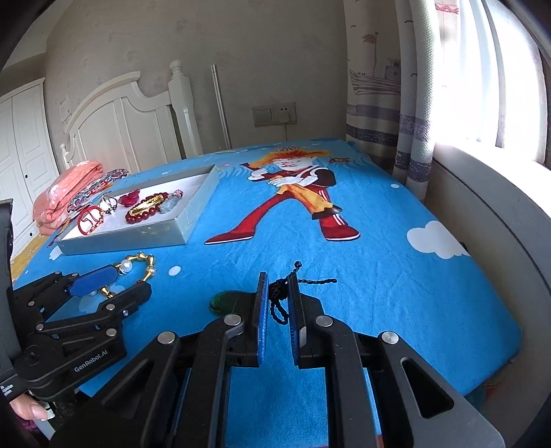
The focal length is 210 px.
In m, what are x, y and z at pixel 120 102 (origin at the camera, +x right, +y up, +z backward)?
(-0.836, 0.668, -0.749)

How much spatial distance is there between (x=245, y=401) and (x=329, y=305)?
0.265ft

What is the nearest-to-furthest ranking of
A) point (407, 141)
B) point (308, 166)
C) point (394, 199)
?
point (394, 199) < point (407, 141) < point (308, 166)

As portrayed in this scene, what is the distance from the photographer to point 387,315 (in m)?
0.115

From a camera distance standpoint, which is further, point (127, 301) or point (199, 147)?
point (199, 147)

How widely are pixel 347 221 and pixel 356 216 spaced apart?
14 millimetres

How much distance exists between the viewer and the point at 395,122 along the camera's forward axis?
38.5 centimetres

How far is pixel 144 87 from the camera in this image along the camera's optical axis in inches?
29.03

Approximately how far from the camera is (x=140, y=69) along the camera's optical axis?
0.677 meters

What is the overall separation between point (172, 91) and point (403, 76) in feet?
2.838

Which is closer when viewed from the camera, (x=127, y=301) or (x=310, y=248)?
(x=127, y=301)

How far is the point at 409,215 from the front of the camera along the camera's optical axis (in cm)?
19.8

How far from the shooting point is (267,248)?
0.618ft

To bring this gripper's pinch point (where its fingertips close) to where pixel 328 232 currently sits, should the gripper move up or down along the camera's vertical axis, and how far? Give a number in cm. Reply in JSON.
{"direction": "up", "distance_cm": 3.3}

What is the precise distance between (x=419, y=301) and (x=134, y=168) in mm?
1306

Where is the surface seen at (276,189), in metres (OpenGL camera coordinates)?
(-0.001, 0.053, -0.290)

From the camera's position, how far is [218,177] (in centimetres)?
32.7

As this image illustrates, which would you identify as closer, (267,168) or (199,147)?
(267,168)

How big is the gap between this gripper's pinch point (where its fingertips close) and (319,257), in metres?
0.054

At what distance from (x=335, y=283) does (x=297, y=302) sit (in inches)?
2.75

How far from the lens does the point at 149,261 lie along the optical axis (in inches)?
7.21

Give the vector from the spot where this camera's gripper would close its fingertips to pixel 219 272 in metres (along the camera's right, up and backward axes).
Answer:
(-0.049, -0.001, -0.041)

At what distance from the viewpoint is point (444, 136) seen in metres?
0.202

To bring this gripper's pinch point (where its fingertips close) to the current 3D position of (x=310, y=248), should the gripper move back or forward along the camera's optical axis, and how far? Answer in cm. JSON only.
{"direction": "forward", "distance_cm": 5.1}

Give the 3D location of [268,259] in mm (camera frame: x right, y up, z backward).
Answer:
(-7, -26, -176)

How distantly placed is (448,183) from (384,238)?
0.513 ft

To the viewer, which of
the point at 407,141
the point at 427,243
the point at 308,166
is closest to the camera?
the point at 427,243
